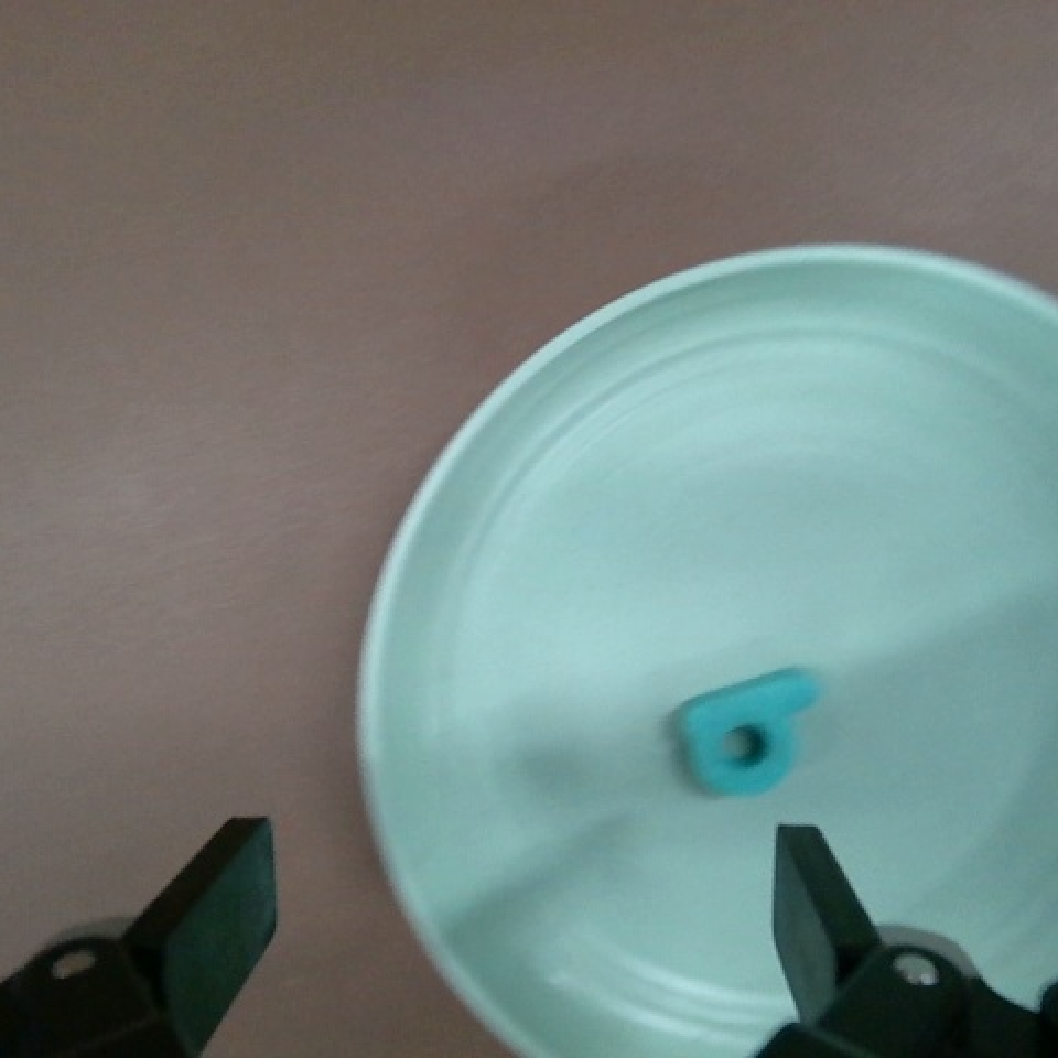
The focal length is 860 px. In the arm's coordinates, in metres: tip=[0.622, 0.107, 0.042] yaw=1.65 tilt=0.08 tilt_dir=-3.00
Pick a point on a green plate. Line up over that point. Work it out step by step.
Green plate: at (935, 441)
Going straight down, the gripper lands at: (541, 777)
Offset right in the image ~ 0.095 m
Offset up in the image ~ 0.079 m
Image right, in the arm's axes = (cos(yaw), sin(yaw)) = (cos(1.65), sin(1.65)) = (-0.079, 0.997)
Image up, in the arm's axes = (-sin(yaw), cos(yaw)) = (-0.997, -0.079)
Move = offset right * image right + offset up * image up = 0.095 * (-0.079, 0.997) + 0.079 * (-0.997, -0.079) = (-0.086, 0.088) m
Goal = tip + move = (0.622, 0.107) + (-0.086, 0.088) = (0.536, 0.195) m
Distance to move = sqrt((-0.086)**2 + 0.088**2) = 0.123 m
Lined up before moving (within 0.02 m)? 0.123 >= 0.02, so no
